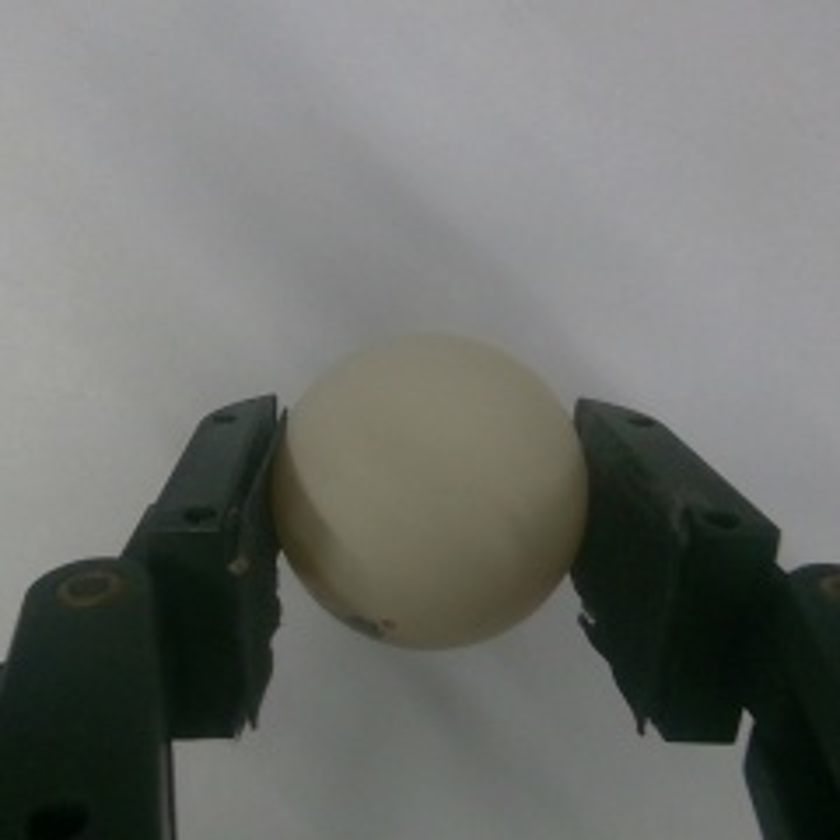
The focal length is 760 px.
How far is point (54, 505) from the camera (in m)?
0.171
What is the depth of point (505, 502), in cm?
8.6
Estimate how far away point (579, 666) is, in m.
0.183
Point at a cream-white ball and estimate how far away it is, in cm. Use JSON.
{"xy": [425, 491], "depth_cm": 8.6}
